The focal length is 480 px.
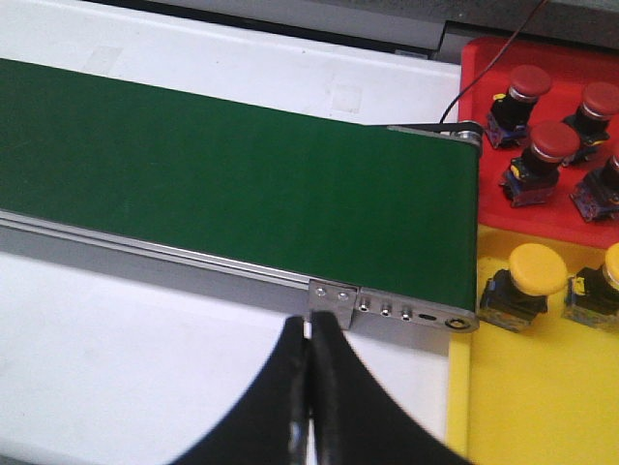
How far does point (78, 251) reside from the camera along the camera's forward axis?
1.317ft

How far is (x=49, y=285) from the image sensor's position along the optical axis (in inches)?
15.18

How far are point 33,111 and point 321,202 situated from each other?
0.251m

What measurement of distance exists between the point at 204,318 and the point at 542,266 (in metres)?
0.247

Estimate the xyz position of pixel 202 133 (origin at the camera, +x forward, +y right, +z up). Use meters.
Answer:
(0.387, -0.084, 0.071)

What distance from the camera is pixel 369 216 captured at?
0.348 metres

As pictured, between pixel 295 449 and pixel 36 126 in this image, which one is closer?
pixel 295 449

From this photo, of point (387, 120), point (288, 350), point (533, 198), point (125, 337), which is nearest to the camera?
point (288, 350)

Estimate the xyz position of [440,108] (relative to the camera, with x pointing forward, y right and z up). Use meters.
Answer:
(0.512, 0.144, 0.121)

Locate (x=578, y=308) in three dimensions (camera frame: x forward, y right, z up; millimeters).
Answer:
(360, 204, -65)

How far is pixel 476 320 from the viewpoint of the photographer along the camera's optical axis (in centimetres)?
30.9

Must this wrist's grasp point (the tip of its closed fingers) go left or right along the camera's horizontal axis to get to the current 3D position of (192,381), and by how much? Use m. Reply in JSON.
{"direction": "left", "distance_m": 0.085}

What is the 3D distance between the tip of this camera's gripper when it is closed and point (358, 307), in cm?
20.8

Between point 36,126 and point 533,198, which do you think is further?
point 533,198

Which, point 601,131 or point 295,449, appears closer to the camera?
point 295,449

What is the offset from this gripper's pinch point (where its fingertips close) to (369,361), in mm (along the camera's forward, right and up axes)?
(243, 45, -74)

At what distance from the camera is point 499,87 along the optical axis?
1.734 feet

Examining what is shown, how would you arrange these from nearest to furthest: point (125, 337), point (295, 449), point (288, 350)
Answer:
point (295, 449) < point (288, 350) < point (125, 337)

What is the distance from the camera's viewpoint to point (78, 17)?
58.4 cm

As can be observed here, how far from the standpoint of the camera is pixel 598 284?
0.344m

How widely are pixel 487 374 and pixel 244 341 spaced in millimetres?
183

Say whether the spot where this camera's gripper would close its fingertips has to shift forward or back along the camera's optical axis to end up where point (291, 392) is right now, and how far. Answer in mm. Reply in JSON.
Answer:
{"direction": "back", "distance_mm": 38}

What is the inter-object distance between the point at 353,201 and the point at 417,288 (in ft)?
0.262

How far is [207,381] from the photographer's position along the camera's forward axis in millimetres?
348

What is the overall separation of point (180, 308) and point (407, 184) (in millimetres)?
203

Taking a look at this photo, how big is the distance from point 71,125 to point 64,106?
25 millimetres

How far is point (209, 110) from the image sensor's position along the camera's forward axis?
0.400 meters
